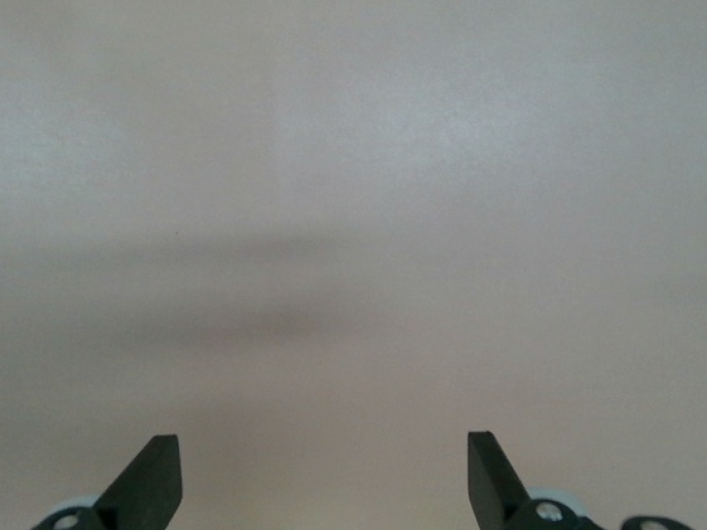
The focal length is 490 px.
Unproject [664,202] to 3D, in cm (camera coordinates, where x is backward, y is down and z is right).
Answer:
(-58.4, -7.7, 37.8)

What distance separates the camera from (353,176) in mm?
585

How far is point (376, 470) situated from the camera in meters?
0.658

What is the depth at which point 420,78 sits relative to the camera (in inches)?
22.11

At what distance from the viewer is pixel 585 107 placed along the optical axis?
0.565m

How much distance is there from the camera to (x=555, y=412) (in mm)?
638

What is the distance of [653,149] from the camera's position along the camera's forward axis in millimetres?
572

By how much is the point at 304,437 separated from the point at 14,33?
0.602 metres

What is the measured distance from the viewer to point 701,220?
587 millimetres

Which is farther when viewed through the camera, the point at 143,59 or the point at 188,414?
the point at 188,414

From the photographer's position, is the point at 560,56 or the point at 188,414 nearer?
the point at 560,56

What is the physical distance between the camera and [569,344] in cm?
62.1

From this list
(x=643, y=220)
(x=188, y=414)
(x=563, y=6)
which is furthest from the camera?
(x=188, y=414)

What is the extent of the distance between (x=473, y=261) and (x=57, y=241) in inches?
20.37

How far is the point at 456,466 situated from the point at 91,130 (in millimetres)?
631

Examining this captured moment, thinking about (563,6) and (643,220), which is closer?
(563,6)

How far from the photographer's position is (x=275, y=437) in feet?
2.136

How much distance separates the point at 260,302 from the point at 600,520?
554 mm

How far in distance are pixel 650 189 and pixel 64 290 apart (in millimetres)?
737

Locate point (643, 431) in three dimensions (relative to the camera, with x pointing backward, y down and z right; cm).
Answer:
(-64.2, 22.2, 38.6)

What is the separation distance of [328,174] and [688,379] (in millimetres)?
535

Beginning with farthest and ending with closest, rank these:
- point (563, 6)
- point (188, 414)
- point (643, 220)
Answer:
point (188, 414)
point (643, 220)
point (563, 6)

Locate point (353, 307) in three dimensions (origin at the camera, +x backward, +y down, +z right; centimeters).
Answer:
(-61.6, 5.4, 0.0)
